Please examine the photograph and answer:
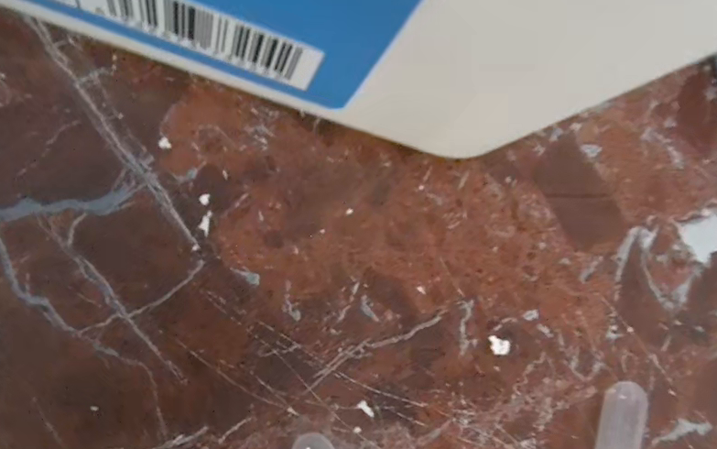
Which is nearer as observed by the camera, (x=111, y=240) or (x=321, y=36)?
(x=321, y=36)

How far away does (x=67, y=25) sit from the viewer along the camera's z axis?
0.14m

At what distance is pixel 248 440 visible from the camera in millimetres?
148

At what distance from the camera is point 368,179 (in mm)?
170

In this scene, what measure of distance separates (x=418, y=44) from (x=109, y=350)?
94mm

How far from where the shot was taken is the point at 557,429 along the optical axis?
0.17 m

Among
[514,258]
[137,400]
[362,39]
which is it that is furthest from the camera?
[514,258]

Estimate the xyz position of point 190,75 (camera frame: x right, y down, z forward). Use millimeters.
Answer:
(-42, -33, 161)

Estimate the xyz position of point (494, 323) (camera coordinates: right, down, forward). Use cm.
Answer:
(3.8, 2.7, 17.3)

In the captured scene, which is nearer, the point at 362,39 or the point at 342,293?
the point at 362,39

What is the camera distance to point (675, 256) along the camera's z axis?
7.64 inches

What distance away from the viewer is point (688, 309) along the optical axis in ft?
0.63

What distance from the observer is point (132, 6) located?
126 mm

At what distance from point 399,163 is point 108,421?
9.7 cm

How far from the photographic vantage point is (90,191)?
14.8 centimetres

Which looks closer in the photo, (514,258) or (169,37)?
(169,37)

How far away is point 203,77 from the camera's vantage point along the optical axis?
150 mm

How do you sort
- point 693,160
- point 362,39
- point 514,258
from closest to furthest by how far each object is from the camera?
point 362,39 → point 514,258 → point 693,160

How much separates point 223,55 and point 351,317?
0.07 m

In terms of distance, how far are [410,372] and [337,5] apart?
0.09 m

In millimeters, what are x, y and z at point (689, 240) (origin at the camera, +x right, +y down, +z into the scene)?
(101, 6, 197)

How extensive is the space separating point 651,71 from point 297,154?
8.4 centimetres

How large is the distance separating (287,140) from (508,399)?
0.293ft
